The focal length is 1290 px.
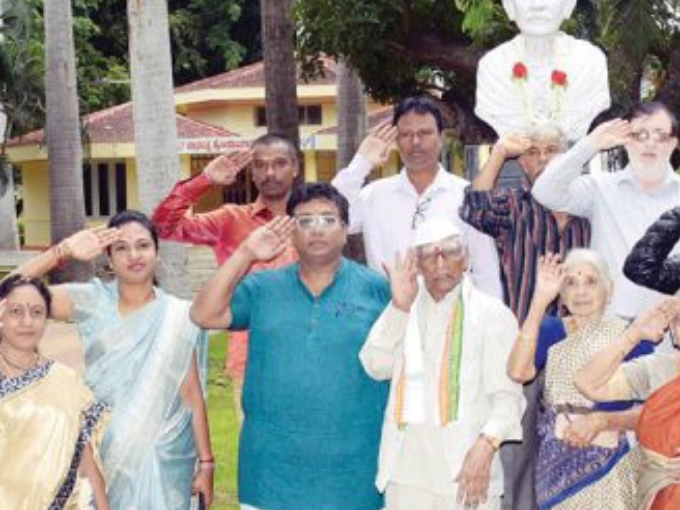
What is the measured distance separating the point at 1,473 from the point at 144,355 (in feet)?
2.03

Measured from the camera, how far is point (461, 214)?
483 cm

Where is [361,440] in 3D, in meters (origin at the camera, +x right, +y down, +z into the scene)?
(0.07, 0.62, 4.31)

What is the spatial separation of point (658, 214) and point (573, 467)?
41.5 inches

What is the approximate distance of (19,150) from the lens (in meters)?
29.2

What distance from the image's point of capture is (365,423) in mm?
4326

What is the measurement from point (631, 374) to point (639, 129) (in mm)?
987

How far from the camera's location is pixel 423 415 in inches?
163

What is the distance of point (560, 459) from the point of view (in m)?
4.29

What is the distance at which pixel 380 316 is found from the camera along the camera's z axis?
4.30m

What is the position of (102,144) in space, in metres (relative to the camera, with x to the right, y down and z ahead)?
(-5.14, -2.40, 28.33)

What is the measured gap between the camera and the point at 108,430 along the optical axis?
4511mm

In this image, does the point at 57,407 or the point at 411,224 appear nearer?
the point at 57,407

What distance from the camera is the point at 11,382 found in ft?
14.0

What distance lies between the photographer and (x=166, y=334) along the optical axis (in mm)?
4538

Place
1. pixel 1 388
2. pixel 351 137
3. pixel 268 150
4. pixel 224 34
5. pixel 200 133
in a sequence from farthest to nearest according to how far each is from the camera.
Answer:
pixel 224 34 > pixel 200 133 > pixel 351 137 > pixel 268 150 > pixel 1 388

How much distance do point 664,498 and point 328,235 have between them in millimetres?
1368

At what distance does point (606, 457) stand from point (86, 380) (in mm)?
1806

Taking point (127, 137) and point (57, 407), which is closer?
point (57, 407)

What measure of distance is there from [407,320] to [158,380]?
95 centimetres

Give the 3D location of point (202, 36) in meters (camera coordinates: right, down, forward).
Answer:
(-3.57, -5.68, 33.87)

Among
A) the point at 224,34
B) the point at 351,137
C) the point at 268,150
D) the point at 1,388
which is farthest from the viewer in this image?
the point at 224,34

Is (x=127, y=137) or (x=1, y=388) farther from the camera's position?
(x=127, y=137)
